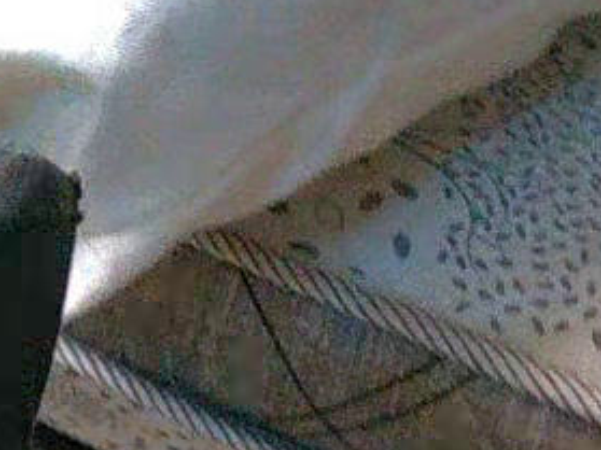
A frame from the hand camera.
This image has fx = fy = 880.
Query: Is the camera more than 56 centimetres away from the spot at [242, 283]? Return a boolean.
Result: false
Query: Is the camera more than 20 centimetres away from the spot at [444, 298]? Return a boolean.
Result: true
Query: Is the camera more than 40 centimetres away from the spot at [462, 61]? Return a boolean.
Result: false
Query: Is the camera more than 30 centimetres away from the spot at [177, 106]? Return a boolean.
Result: false
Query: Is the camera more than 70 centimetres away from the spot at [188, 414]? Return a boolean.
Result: false
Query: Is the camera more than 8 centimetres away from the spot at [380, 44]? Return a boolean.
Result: true
